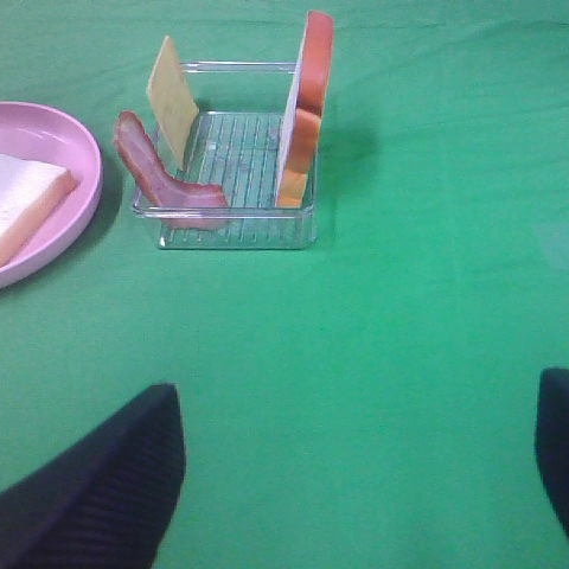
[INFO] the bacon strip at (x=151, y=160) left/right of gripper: left
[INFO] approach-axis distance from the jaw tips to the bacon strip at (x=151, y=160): 350 mm
